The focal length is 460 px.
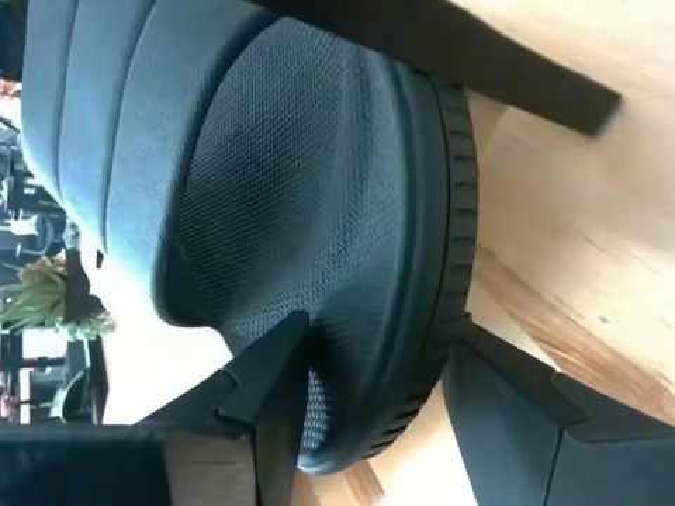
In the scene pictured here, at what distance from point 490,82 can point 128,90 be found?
79 millimetres

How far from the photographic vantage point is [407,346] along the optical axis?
8.4 cm

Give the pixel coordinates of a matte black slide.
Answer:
(297,211)

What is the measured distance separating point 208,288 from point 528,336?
3.57 inches

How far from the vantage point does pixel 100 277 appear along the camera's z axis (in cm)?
43.0

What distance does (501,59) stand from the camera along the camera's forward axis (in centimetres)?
8.6

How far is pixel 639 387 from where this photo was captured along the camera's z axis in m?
0.104

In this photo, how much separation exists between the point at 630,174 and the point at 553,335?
45 mm

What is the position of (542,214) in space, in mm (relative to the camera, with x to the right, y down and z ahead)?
(56, -11, 125)

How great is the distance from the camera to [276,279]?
112mm

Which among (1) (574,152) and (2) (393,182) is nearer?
(2) (393,182)

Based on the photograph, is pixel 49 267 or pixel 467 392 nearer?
pixel 467 392

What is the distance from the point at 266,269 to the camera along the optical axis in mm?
114

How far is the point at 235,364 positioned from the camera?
0.076 metres

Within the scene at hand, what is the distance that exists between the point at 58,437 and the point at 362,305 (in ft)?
0.199

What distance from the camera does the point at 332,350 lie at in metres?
0.096

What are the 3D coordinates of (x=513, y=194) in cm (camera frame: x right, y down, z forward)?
(5.1, -1.7, 13.2)
